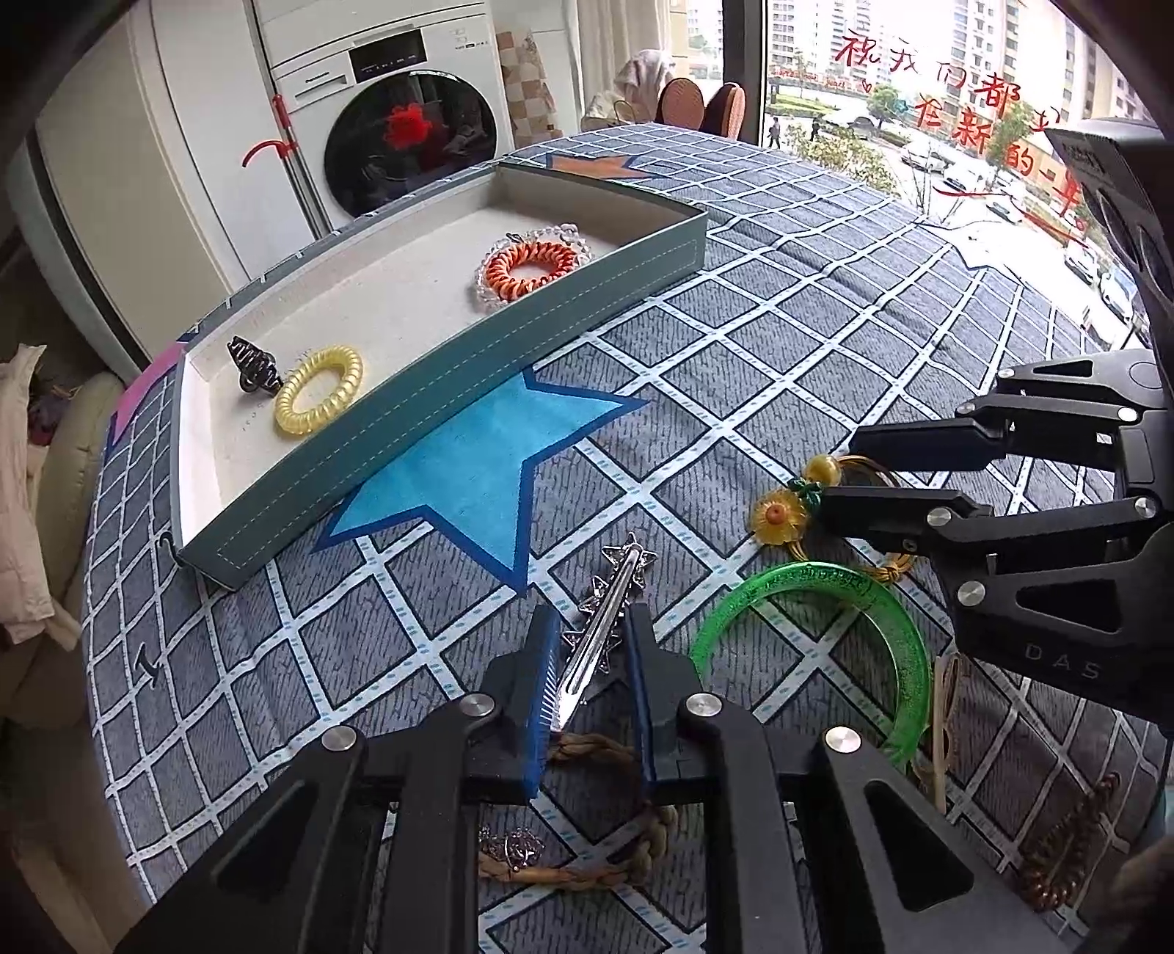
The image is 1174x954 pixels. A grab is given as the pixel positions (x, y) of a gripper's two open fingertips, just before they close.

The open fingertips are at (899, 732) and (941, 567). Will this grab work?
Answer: No

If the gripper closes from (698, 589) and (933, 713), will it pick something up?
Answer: Yes

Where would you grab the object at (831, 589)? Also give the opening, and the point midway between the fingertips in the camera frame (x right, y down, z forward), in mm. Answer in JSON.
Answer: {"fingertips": [[833, 640], [862, 561]], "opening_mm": 30, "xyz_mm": [79, 30, 122]}

